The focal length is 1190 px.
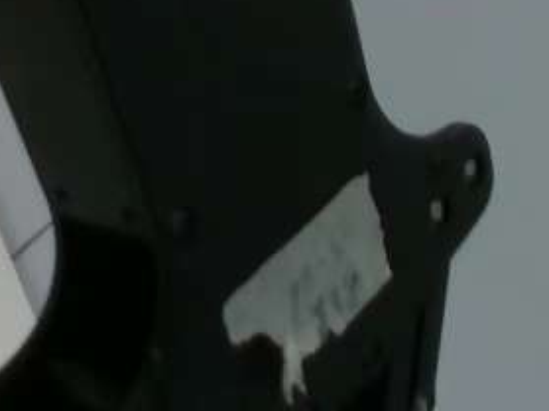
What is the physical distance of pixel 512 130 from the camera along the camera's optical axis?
41.3cm

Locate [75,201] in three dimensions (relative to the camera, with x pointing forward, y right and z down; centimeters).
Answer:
(9.9, -1.7, 0.0)

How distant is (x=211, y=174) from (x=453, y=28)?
1.150ft

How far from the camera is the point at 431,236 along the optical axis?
0.12m

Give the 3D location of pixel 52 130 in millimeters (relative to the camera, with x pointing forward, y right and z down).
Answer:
(96, -18, -6)

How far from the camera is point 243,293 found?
10.2 cm

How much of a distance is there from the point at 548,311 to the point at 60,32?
0.32 meters

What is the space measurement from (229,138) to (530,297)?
0.31m

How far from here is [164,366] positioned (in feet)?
0.32

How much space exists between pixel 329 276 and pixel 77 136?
1.11 inches

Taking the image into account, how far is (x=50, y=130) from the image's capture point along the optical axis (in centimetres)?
9.6

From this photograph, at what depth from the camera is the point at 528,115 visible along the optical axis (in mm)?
411

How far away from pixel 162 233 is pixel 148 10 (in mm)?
18

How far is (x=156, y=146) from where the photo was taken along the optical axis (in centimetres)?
9.2

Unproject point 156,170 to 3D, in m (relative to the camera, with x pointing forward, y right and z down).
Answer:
(0.093, -0.009, -0.003)

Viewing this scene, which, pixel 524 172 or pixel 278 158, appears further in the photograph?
pixel 524 172

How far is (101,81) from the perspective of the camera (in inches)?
3.48

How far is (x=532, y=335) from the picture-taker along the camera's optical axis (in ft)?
1.28
